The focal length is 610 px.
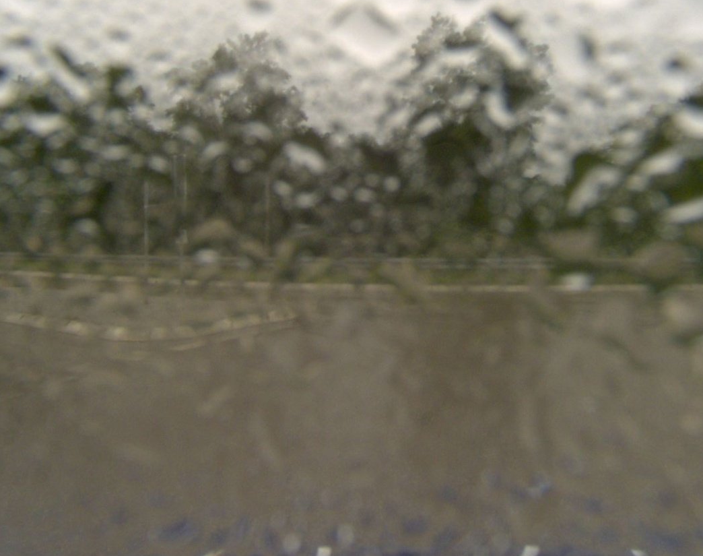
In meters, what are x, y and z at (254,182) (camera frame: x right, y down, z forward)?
(-5.46, -5.35, 33.71)

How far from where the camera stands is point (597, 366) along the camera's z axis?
8269 millimetres

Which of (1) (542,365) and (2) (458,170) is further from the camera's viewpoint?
(2) (458,170)

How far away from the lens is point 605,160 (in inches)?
1554

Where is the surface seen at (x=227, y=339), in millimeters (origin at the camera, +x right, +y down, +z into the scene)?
(-2061, 992, 10108)

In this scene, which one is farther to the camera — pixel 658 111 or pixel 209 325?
pixel 658 111

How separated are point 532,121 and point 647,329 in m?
16.4

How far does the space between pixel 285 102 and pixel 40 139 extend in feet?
44.9

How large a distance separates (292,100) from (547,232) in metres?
15.4

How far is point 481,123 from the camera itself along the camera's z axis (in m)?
25.2

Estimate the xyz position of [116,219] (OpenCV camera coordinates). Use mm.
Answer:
(-14620, -3625, 37123)

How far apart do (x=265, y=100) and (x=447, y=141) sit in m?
9.19

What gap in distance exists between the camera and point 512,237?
26381 mm

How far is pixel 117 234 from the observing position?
37018 mm

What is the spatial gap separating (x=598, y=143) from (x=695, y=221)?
1769 cm

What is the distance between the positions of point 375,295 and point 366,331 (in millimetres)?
7698

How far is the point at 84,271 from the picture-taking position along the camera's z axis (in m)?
24.0

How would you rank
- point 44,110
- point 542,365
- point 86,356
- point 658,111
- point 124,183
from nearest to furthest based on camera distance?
point 542,365, point 86,356, point 44,110, point 124,183, point 658,111

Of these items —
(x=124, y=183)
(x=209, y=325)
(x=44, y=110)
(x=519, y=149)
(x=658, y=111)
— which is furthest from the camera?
(x=658, y=111)

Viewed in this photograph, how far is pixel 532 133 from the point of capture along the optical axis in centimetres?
2551

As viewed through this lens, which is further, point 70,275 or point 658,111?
point 658,111

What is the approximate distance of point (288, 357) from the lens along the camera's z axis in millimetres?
8702

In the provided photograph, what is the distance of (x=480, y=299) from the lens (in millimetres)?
16723
